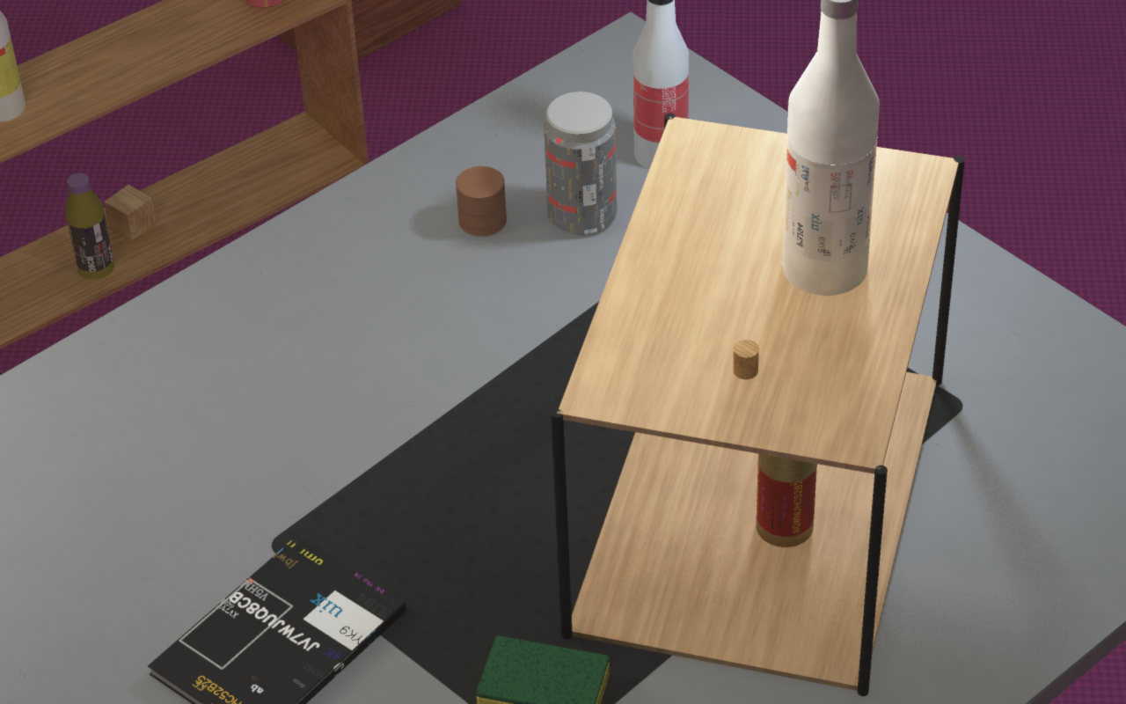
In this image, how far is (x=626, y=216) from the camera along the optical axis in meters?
2.81

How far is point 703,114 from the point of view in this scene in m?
2.93

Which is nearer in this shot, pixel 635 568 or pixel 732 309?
pixel 732 309

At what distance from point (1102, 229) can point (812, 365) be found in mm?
2057

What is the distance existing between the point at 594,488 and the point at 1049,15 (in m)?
2.32

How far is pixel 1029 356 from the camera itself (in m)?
2.64

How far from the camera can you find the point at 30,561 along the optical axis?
2482 mm

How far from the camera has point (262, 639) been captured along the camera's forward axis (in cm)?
238.7

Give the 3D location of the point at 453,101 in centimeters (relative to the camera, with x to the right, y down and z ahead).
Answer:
(-18.7, -42.8, 444.7)

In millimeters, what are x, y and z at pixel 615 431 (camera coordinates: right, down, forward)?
(52, 79, 2580)

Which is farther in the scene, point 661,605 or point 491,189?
point 491,189

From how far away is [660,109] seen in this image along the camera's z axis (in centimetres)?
280.5

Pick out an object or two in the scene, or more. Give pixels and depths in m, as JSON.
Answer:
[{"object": "jar", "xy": [581, 163], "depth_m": 2.716}]

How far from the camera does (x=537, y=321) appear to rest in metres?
2.70

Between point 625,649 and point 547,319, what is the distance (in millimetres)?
447

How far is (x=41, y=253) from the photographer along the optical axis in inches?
146.94

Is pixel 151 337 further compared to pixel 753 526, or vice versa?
pixel 151 337

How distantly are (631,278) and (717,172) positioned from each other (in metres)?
0.16
